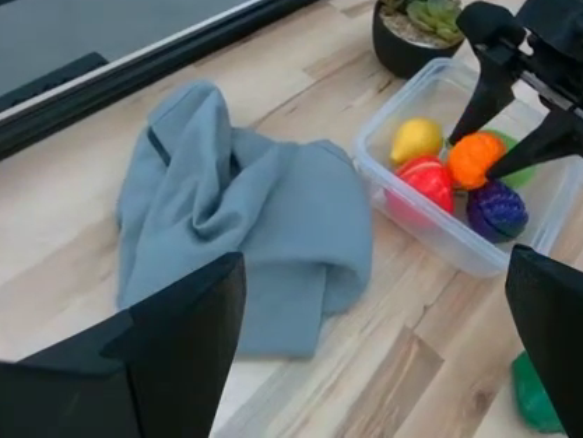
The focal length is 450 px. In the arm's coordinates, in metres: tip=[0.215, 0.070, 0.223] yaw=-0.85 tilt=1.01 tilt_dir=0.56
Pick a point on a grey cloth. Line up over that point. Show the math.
Grey cloth: at (236, 234)
Spot straight below the gripper: (258, 428)
Gap right in the image ≈ -0.032 m
Gap up in the image ≈ 0.099 m
Image right, in the arm's axes = (cos(yaw), sin(yaw)) = (cos(-0.85), sin(-0.85)) = (0.660, -0.751)
Image up, in the arm's axes = (-sin(yaw), cos(yaw)) = (0.751, 0.660)
Move = gap right · image right + gap up · image up = -0.032 · (0.660, -0.751) + 0.099 · (0.751, 0.660) = (0.053, 0.089) m
New position = tip + move = (0.215, 0.070) + (0.053, 0.089) = (0.268, 0.159) m
Distance to move = √(0.053² + 0.089²) = 0.104 m
Lined up before moving (within 0.02 m)? 0.104 ≥ 0.02, so no
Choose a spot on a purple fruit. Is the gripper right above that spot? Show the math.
Purple fruit: at (498, 212)
Spot straight below the gripper: (258, 428)
Gap right in the image ≈ 0.173 m
Gap up in the image ≈ 0.156 m
Image right, in the arm's axes = (cos(yaw), sin(yaw)) = (cos(-0.85), sin(-0.85)) = (0.660, -0.751)
Image up, in the arm's axes = (-sin(yaw), cos(yaw)) = (0.751, 0.660)
Move = gap right · image right + gap up · image up = 0.173 · (0.660, -0.751) + 0.156 · (0.751, 0.660) = (0.231, -0.027) m
New position = tip + move = (0.215, 0.070) + (0.231, -0.027) = (0.446, 0.043) m
Distance to move = √(0.231² + (-0.027)²) = 0.233 m
Lined up (within 0.02 m)? 0.233 ≥ 0.02, so no
